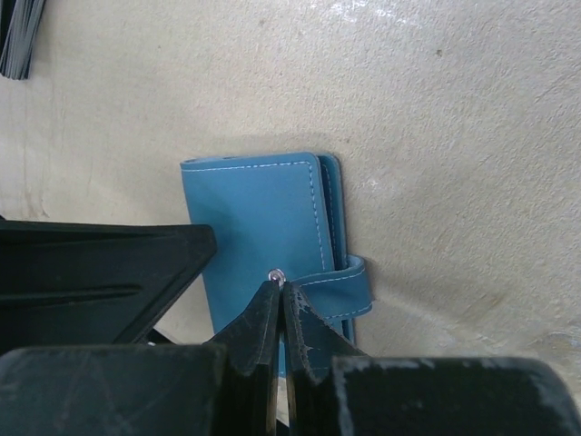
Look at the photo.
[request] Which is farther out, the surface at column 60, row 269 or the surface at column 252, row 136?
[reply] I think the surface at column 252, row 136.
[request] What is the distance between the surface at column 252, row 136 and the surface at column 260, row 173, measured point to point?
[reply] 2.2 cm or so.
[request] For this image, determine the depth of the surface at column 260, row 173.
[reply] Roughly 15.9 cm from the viewpoint.
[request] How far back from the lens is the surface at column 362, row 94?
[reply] I'd say 13.9 cm.
